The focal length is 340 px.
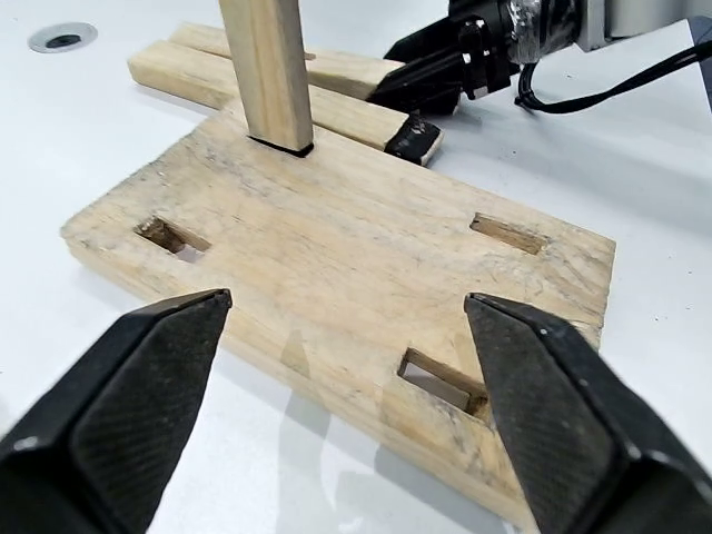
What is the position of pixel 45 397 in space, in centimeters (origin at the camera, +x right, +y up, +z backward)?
(-5.9, -2.2, -6.4)

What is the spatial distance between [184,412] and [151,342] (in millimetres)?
21

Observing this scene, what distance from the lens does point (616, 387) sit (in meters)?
0.062

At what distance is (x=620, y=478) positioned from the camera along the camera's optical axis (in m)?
0.063

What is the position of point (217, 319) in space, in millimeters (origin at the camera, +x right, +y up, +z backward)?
(-41, -10, -99)

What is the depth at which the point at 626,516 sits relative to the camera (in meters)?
0.066

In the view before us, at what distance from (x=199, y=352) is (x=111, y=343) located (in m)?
0.024

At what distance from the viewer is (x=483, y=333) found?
0.093 meters

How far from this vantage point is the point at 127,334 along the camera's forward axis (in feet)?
0.222

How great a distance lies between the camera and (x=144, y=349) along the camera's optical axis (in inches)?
2.59

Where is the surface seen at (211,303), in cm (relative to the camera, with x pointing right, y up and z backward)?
(-4.1, -0.5, -9.6)

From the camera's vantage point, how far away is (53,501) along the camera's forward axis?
6.6 centimetres

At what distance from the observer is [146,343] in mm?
66

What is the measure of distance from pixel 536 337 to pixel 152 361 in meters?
0.078

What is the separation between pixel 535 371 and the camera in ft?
0.223
